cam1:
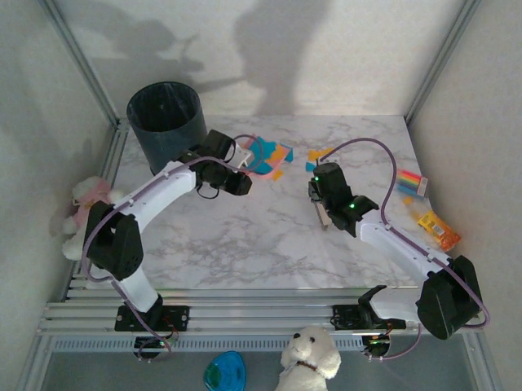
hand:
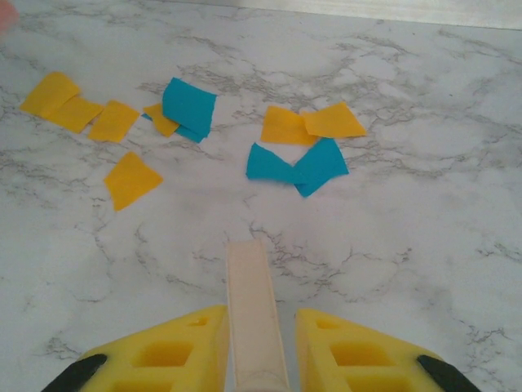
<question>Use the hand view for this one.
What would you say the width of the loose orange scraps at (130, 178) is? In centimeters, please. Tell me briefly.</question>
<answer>I'd estimate 4.7 cm.</answer>
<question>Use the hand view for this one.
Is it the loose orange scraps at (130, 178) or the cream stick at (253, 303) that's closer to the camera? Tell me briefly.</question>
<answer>That would be the cream stick.</answer>
